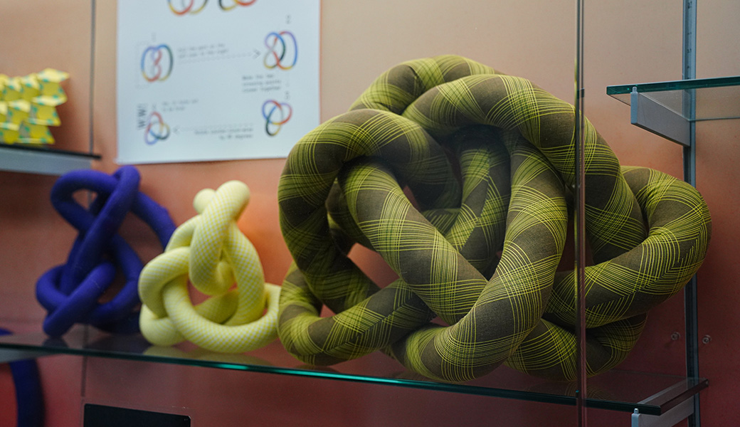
The estimated width of the yellow fabric knot sculpture near (212, 278) is 0.18 meters.
The span of the purple fabric knot sculpture near (98, 253) along its longest direction is 0.25 meters.
The yellow fabric knot sculpture near (212, 278) lies at a distance from the purple fabric knot sculpture near (98, 253) of about 0.24 meters.
